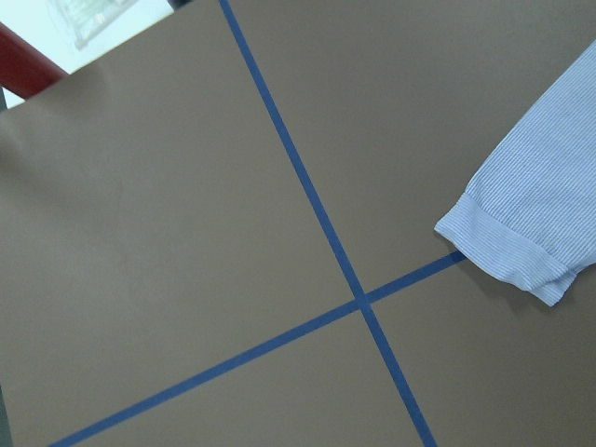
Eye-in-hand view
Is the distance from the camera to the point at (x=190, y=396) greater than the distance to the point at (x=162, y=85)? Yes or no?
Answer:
no
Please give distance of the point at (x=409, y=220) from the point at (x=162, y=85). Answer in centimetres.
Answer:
The real-world distance between the point at (x=409, y=220) and the point at (x=162, y=85) is approximately 32.2 cm.
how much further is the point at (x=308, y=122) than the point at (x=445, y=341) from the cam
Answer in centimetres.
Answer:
The depth gap between the point at (x=445, y=341) and the farther point at (x=308, y=122) is 7.4 cm.
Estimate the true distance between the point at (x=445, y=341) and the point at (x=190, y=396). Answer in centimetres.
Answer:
Straight-line distance, the point at (x=445, y=341) to the point at (x=190, y=396): 24.5 cm.
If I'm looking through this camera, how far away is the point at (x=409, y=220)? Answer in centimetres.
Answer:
The image puts the point at (x=409, y=220) at a depth of 40.8 cm.
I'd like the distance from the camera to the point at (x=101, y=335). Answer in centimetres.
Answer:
Measured from the camera, the point at (x=101, y=335) is 45.4 cm away.
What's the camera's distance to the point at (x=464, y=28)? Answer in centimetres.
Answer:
The range from the camera to the point at (x=464, y=28) is 43.5 cm.
